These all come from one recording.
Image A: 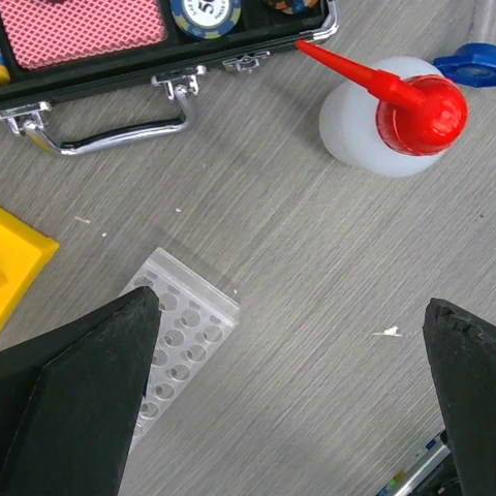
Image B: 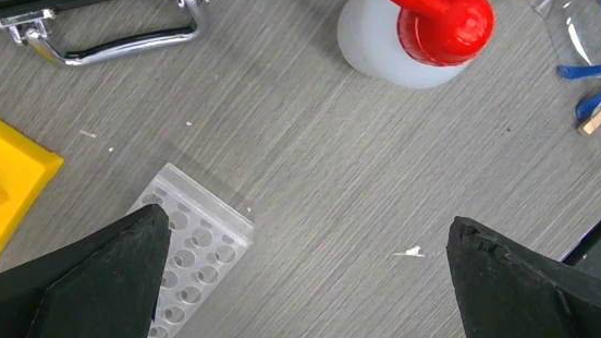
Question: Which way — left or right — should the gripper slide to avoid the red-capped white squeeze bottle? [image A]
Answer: Left.

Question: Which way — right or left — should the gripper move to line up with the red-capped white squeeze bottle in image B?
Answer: Right.

